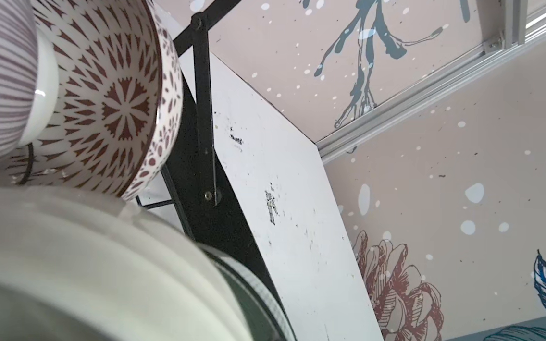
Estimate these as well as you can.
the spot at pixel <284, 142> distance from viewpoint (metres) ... 0.575
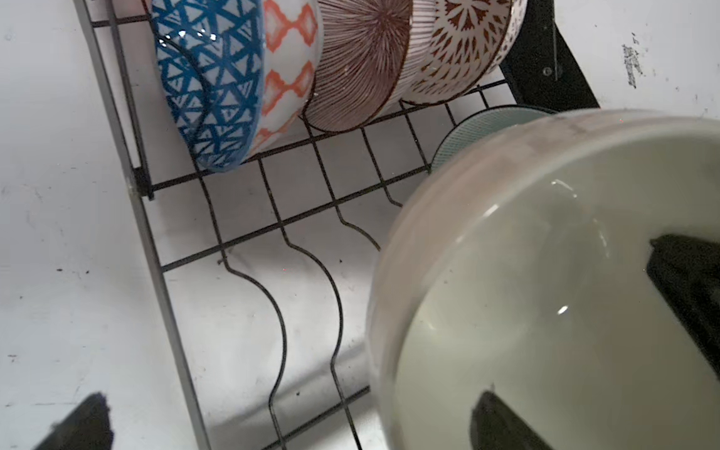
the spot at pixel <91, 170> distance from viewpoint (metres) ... 0.205
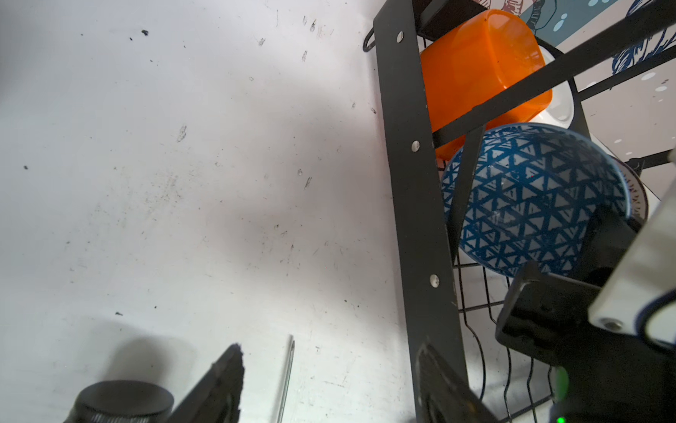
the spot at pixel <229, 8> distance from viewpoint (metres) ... 0.217
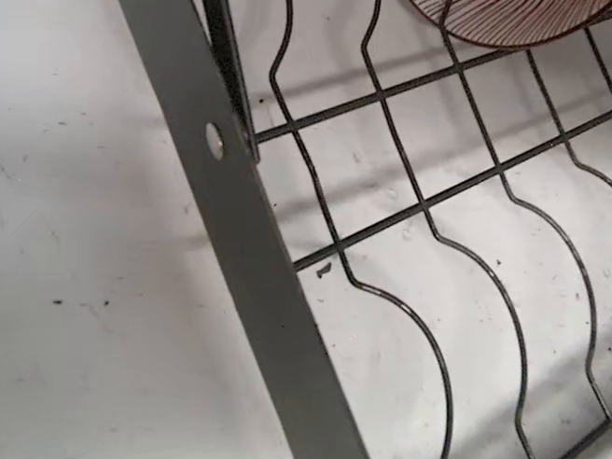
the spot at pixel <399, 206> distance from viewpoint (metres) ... 0.217
